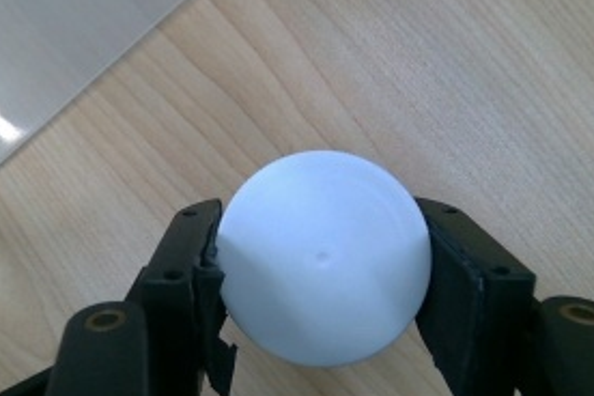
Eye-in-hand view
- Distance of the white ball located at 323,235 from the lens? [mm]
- 86 mm
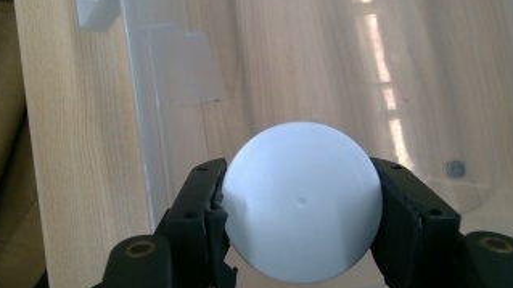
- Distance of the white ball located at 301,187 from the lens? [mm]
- 86 mm
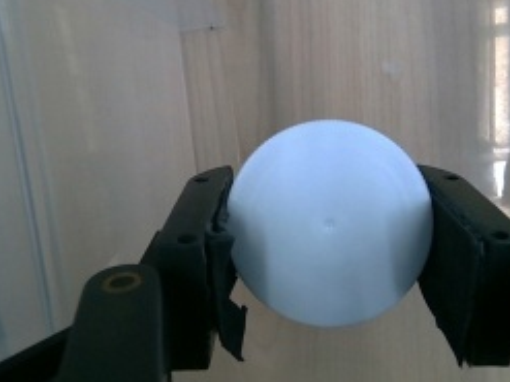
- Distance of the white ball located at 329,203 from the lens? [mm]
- 86 mm
